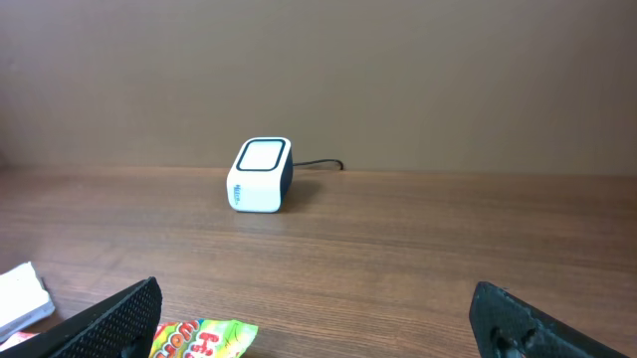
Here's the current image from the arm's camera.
The approach-axis offset between the TCP and the white box at pixel x=20, y=297 is 184 mm.
Judging by the wrist camera, the tool tip reaches alignment with the white box at pixel x=20, y=297 by moving down.
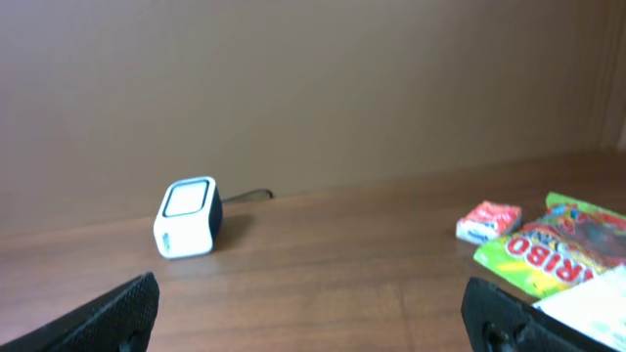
The approach-axis offset between the TCP and the small red-and-white packet is 280 mm.
